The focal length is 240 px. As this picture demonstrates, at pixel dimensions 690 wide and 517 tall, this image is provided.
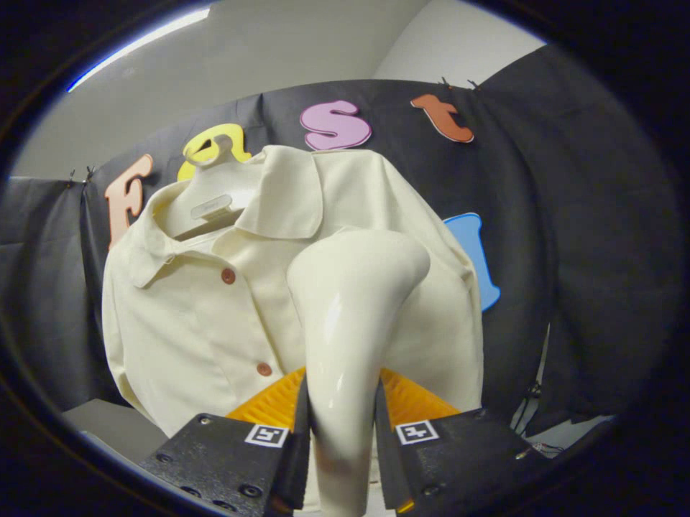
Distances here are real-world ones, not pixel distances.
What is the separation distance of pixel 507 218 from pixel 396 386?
65.4 centimetres

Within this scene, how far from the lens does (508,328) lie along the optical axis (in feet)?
1.66

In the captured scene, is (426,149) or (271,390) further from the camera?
(426,149)

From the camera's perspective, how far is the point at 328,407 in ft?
0.29

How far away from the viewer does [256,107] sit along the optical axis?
0.49 meters

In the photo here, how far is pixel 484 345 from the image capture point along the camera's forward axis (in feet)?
1.67

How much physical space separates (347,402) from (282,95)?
774 millimetres

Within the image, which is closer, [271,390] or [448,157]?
[271,390]

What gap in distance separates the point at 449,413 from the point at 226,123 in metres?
0.75

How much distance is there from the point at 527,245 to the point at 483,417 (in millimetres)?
675

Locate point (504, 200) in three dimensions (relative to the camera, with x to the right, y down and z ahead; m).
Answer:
(0.457, -0.197, 0.549)

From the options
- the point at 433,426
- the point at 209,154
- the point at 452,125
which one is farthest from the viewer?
the point at 452,125

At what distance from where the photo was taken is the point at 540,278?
51.5 centimetres

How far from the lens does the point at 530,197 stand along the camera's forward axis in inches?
21.23

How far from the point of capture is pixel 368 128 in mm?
510

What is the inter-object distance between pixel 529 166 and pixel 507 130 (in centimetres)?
17.5

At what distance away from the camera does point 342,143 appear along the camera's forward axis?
497mm

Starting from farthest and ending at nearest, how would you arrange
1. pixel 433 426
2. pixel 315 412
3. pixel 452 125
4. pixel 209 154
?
pixel 452 125 > pixel 209 154 > pixel 315 412 > pixel 433 426

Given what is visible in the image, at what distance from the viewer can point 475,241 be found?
550mm

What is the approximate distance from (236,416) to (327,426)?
0.04m

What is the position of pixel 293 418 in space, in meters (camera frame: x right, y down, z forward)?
(-0.022, 0.076, 0.075)

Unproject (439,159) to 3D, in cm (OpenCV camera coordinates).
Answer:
(25.1, -30.7, 54.2)

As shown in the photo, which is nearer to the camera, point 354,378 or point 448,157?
point 354,378
